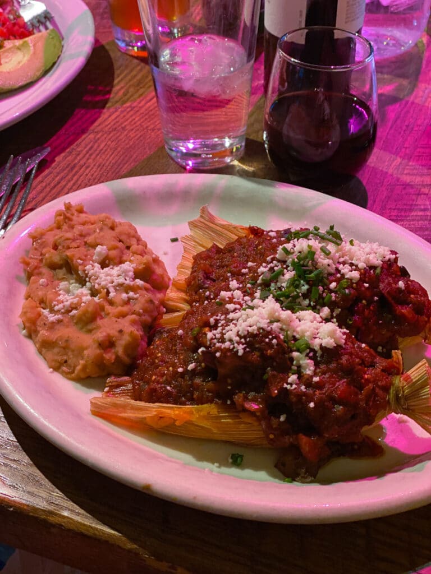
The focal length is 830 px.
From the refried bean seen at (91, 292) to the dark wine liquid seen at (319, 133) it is 21 cm.
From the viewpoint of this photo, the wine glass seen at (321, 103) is 62 cm away.
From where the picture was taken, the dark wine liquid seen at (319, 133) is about 62 cm away.
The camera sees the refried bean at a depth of 54 cm.
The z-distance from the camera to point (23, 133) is 74 cm.
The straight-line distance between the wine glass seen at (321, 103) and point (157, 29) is 14 cm.
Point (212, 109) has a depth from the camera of 67 cm.
